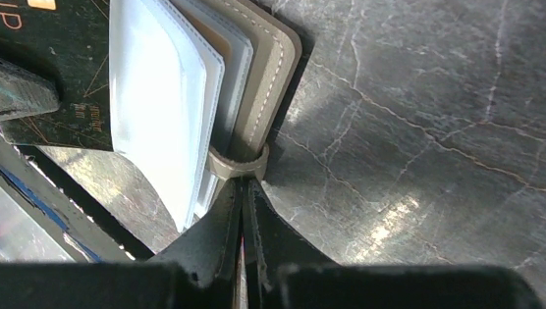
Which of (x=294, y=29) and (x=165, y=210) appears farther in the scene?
(x=165, y=210)

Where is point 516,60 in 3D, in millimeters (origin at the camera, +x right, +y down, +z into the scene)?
(47, -18, 83)

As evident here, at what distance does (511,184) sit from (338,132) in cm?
4.3

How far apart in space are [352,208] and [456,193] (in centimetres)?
3.4

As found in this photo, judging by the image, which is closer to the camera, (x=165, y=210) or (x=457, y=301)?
(x=457, y=301)

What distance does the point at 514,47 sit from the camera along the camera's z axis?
0.270 feet

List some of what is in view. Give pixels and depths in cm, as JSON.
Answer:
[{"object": "black card", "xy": [50, 38], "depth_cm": 14.1}, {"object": "wallet", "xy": [276, 48], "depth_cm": 11.0}]

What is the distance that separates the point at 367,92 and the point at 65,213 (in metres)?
0.307

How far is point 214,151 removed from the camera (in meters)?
0.143

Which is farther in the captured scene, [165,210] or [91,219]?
[91,219]

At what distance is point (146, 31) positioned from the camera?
0.430 ft

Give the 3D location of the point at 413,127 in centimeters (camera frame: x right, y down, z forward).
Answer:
(3.4, -0.7, 10.5)

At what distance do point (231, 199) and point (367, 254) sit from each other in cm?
5.2

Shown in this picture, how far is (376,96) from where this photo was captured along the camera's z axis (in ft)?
0.348

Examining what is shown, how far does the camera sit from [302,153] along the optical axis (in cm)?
13.3

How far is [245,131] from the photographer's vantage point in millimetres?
134

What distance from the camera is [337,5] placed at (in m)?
0.098

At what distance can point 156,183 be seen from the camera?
0.588 feet
